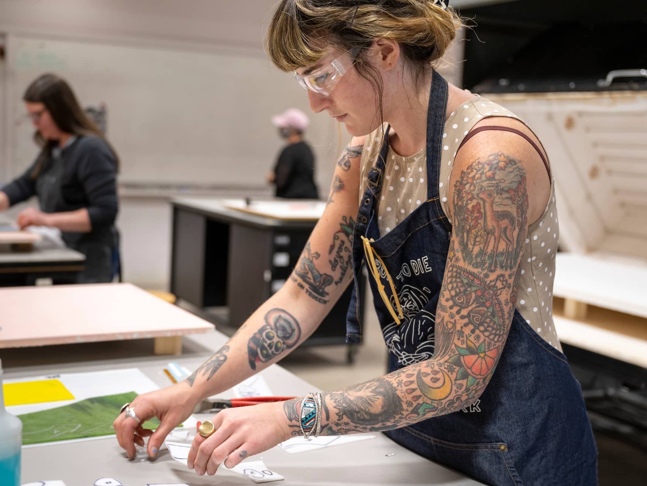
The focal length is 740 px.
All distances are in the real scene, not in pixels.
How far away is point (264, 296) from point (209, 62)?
332 cm

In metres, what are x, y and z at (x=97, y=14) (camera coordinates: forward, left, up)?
(6.42, 1.98, 2.00)

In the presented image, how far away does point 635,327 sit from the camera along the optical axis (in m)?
2.53

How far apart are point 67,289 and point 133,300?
21 cm

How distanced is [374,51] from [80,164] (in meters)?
2.46

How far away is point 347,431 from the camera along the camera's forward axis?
103 cm

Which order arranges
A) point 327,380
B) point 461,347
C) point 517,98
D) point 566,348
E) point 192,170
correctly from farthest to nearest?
1. point 192,170
2. point 327,380
3. point 517,98
4. point 566,348
5. point 461,347

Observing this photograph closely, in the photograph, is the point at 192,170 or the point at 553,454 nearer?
the point at 553,454

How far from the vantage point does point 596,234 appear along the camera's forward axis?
3428 millimetres

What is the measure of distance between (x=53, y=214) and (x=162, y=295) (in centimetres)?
90

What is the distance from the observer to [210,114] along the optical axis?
7.00 meters

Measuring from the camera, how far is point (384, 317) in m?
1.26

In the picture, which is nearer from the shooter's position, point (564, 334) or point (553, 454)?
point (553, 454)

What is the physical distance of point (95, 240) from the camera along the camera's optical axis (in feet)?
11.1

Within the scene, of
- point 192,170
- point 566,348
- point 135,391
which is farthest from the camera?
point 192,170

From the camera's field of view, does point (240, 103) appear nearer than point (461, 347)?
No

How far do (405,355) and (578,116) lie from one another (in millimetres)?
2081

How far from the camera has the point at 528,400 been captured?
1.12 metres

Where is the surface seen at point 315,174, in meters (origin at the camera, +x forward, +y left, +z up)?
(7.85, 0.08, 0.72)

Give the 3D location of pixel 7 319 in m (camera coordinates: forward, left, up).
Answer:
(1.57, 0.68, -0.17)

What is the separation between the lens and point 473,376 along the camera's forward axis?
3.33 feet

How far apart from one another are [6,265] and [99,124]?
408 centimetres

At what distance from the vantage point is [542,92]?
2813 mm
